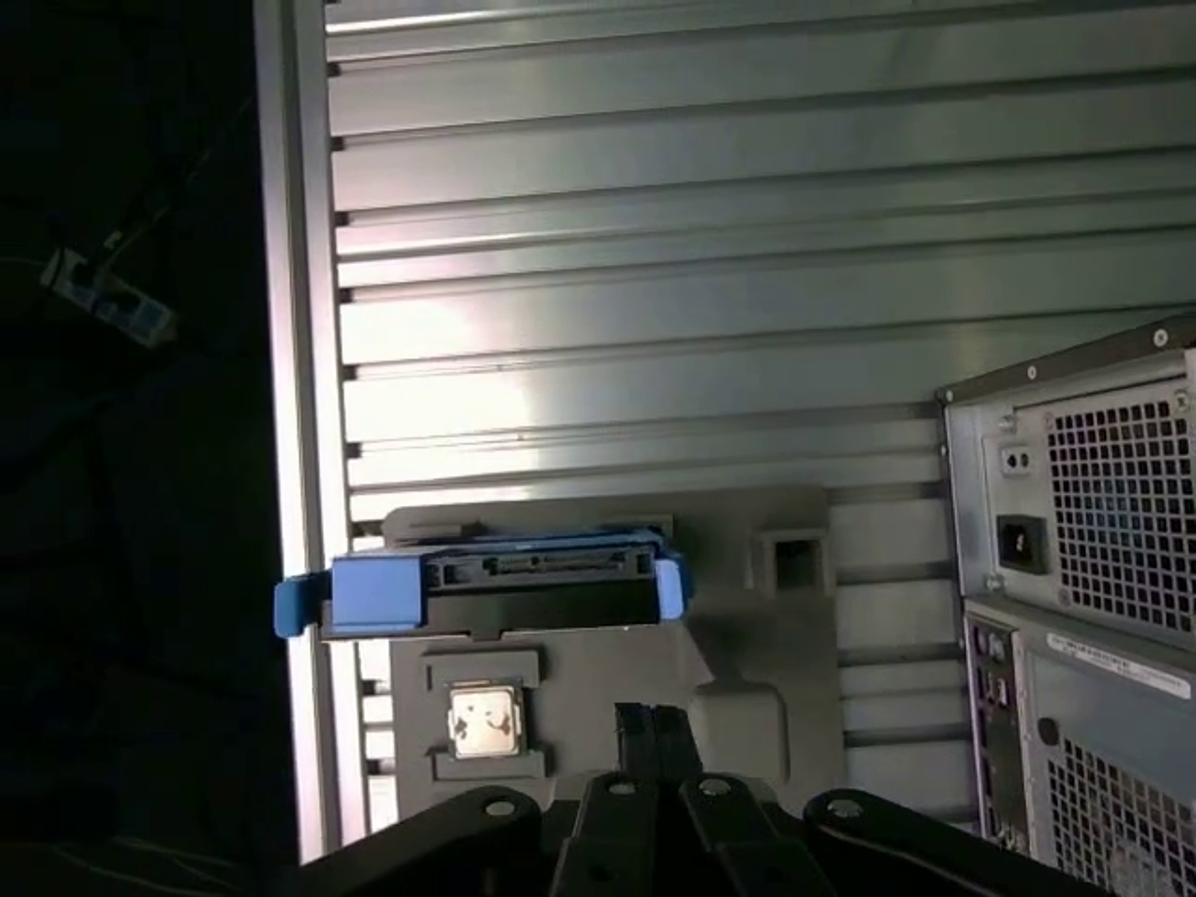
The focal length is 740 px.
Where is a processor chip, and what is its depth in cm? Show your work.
Location: (483, 711)
Edges: (449, 722), (520, 722)
Apparent size = 520 − 449 = 71 px
Real size ≈ 3.4 cm
Depth = focal length × real size ÷ apparent size = 740 × 3.4 ÷ 71 = 35.4 cm
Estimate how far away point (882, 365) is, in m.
0.37
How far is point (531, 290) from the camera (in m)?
0.37
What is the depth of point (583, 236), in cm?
37.5
